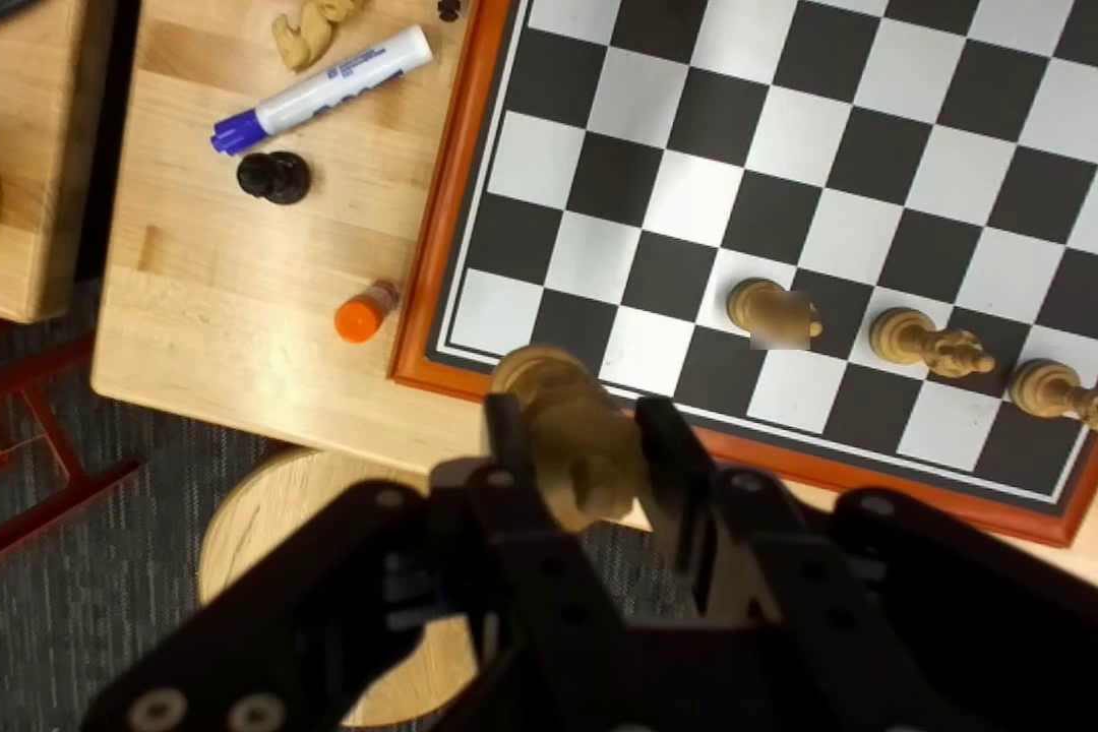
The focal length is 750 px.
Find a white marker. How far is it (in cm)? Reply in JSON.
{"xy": [400, 54], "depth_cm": 36.0}
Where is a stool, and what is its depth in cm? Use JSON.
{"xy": [300, 479], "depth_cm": 76.4}
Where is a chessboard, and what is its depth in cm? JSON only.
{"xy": [825, 145], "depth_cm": 35.7}
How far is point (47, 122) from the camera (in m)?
0.399
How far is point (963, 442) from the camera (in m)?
0.382
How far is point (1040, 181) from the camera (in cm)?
35.4
